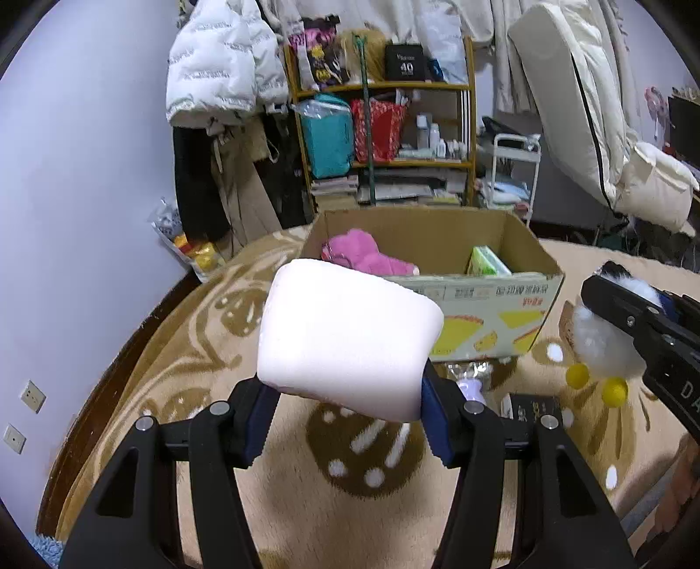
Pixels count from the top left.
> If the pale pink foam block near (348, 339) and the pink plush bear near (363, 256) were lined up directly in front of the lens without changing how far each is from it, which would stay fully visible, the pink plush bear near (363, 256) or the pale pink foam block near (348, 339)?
the pale pink foam block
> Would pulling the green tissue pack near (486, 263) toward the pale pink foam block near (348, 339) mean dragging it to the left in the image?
yes
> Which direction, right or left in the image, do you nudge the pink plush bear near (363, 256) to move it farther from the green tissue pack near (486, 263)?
left
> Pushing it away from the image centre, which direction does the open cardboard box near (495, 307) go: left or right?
right
